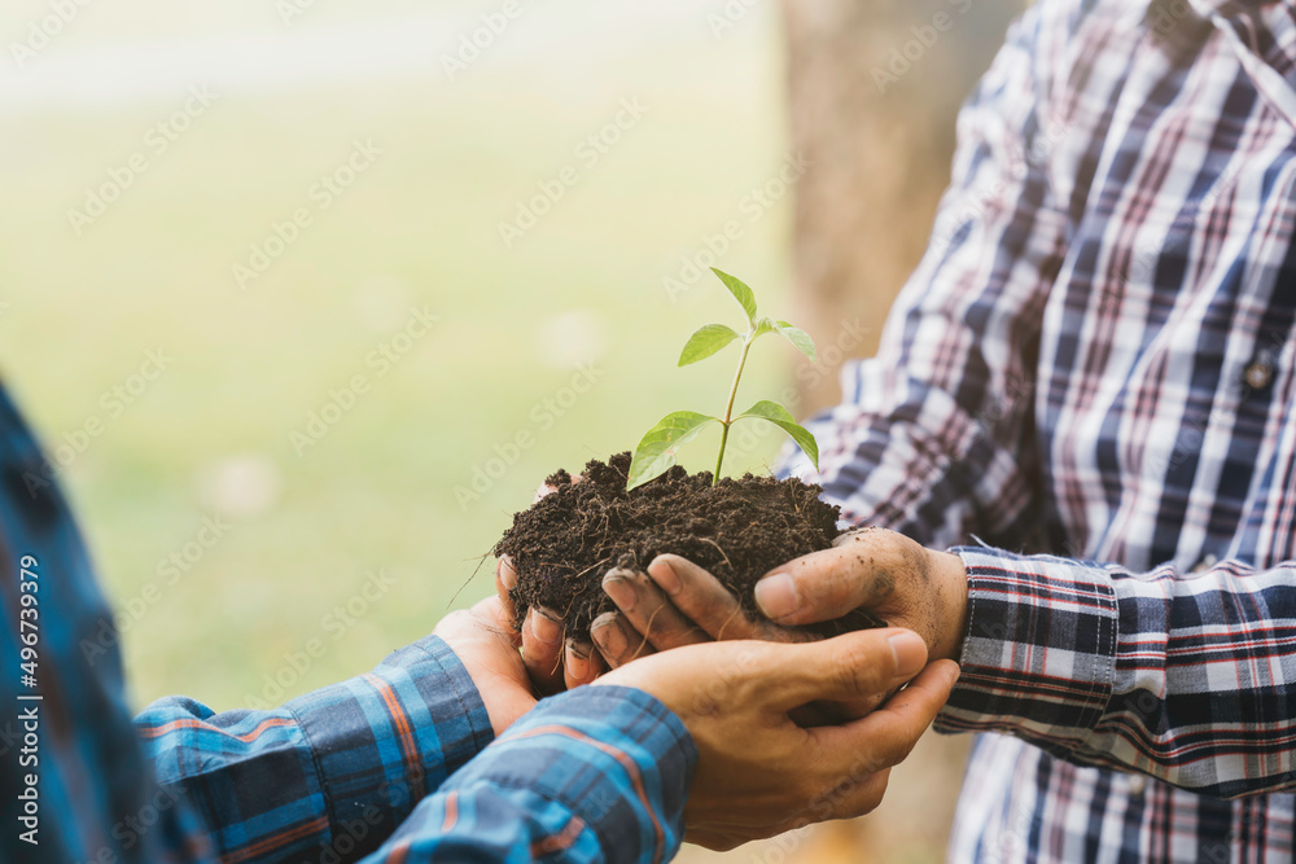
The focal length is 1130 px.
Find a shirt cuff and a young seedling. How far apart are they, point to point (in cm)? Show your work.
Shirt cuff: at (1034, 648), depth ≈ 52.5 cm
Young seedling: at (696, 422), depth ≈ 54.1 cm
Gap in the image plane ≈ 18.8 cm
Depth gap = 54.1 − 52.5 = 1.6 cm
Straight-line distance = √(gap in the image plane² + depth gap²) = √(18.8² + 1.6²) = 18.9 cm
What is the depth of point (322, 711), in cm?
51.2
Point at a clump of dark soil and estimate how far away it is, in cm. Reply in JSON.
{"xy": [655, 529], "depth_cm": 51.7}
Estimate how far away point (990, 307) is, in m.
0.678
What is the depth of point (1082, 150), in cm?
66.9
